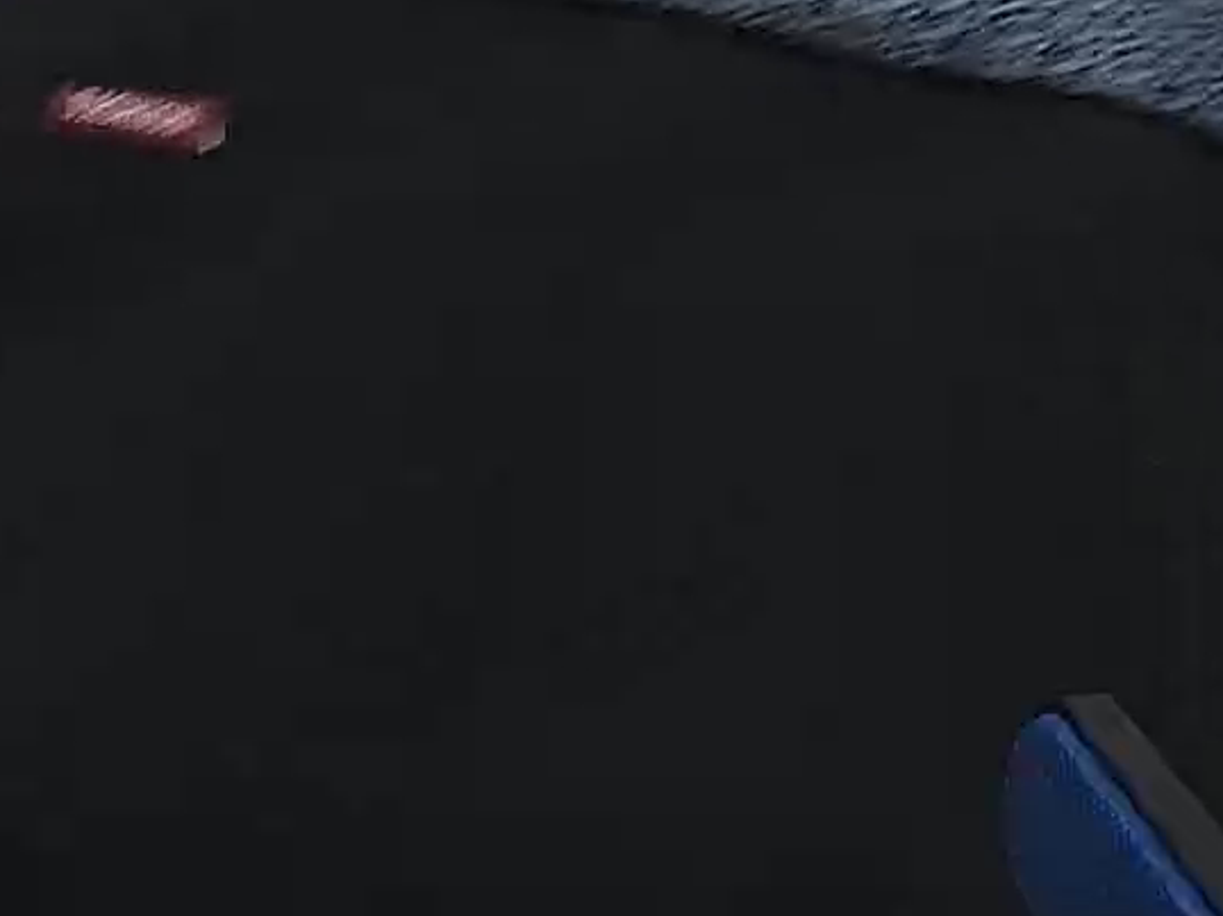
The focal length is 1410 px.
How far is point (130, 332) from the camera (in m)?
0.184
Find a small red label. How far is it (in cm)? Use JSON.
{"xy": [92, 110], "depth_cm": 19.3}
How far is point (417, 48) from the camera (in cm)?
20.0
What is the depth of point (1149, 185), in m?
0.208
